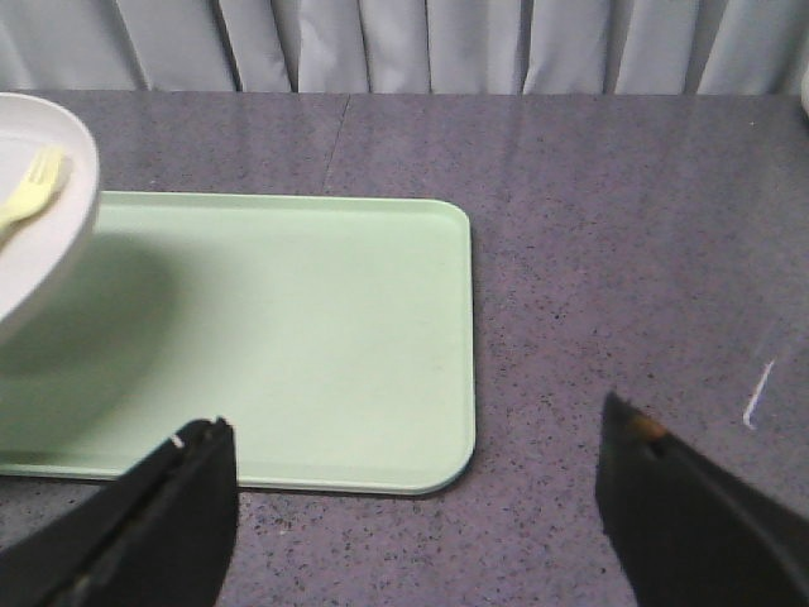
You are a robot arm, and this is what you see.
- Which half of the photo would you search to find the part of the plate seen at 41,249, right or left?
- left
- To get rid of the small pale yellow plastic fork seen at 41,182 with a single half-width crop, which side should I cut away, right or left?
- left
